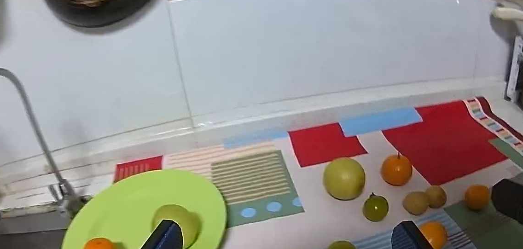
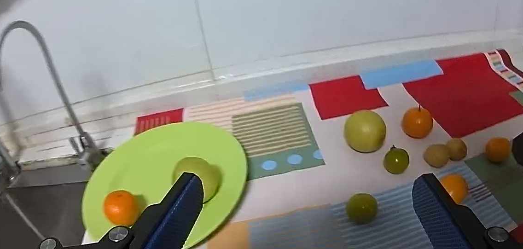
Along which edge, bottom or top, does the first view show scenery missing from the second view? top
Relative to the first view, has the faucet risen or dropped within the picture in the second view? risen
